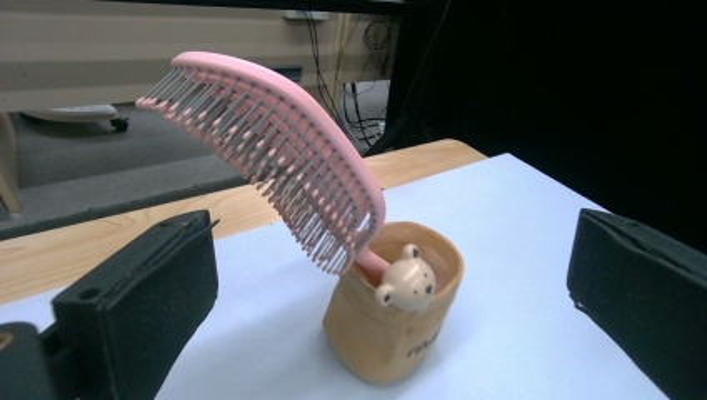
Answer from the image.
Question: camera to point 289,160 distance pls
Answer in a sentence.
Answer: Relative to the camera, point 289,160 sits at a depth of 5.9 inches.

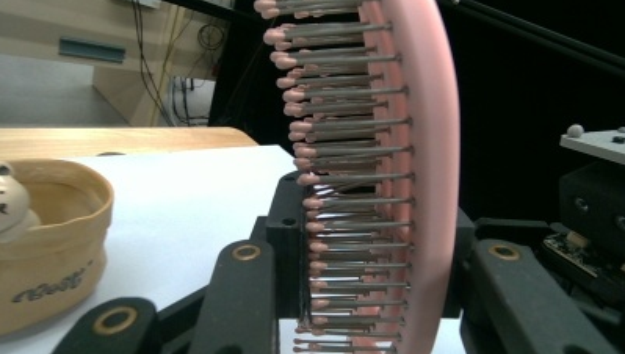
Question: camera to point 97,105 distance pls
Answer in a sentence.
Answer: Relative to the camera, point 97,105 sits at a depth of 65.7 inches.

